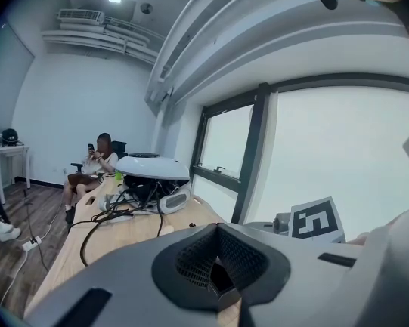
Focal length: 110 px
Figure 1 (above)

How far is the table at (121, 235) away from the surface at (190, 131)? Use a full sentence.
The distance of the table at (121, 235) from the surface at (190, 131) is about 1.4 meters.
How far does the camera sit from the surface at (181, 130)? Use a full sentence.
The range from the camera to the surface at (181, 130) is 1.5 meters.
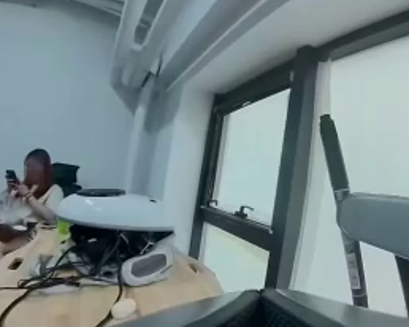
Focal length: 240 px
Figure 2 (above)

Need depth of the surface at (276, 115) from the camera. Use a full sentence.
The image puts the surface at (276, 115) at a depth of 1.2 meters.
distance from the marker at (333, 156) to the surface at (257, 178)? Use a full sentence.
The Euclidean distance from the marker at (333, 156) to the surface at (257, 178) measures 1.2 meters.
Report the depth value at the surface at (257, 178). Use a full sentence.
Along the camera's viewing axis, the surface at (257, 178) is 1.3 meters out.
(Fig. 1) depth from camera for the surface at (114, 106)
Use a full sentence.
By my estimate, the surface at (114, 106) is 1.7 meters from the camera.
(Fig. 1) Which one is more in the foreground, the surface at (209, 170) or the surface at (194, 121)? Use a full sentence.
Between the surface at (209, 170) and the surface at (194, 121), the one that comes first in depth is the surface at (209, 170).
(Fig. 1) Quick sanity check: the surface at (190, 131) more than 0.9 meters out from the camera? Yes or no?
Yes.
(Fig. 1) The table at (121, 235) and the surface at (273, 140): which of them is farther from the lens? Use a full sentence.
Between the table at (121, 235) and the surface at (273, 140), the one lying at greater depth is the surface at (273, 140).
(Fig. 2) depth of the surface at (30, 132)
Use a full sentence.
From the lens, the surface at (30, 132) is about 2.2 meters away.
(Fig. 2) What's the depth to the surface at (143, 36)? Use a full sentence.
The surface at (143, 36) has a depth from the camera of 2.4 meters.
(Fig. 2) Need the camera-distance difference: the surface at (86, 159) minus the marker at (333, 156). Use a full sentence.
Subtracting the depth of the marker at (333, 156) from that of the surface at (86, 159) gives 2.3 meters.
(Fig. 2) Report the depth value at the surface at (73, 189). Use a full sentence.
The surface at (73, 189) appears at a camera distance of 2.0 meters.
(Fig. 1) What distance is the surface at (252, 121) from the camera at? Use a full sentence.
In camera coordinates, the surface at (252, 121) has a depth of 0.9 meters.
